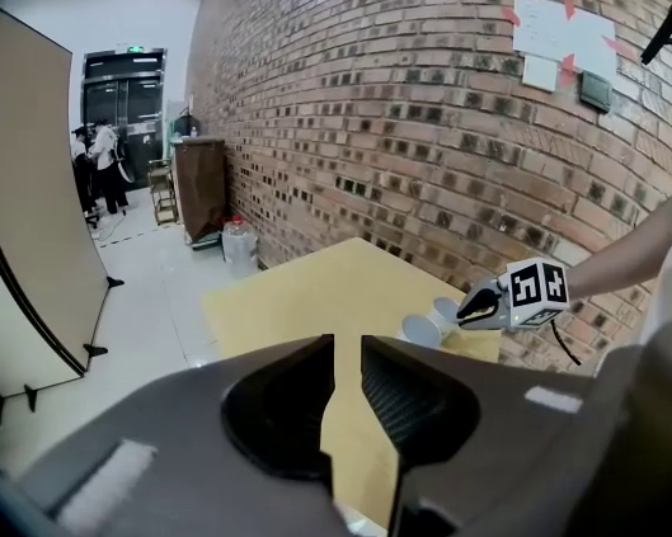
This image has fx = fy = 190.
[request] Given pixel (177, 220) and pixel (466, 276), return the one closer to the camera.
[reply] pixel (466, 276)
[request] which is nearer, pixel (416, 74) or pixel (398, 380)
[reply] pixel (398, 380)
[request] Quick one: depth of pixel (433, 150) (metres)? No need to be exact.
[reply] 0.47
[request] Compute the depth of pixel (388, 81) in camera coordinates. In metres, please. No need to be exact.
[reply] 0.45
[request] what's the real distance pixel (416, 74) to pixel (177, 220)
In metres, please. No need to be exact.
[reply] 3.01
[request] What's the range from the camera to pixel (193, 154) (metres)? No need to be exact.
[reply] 1.16
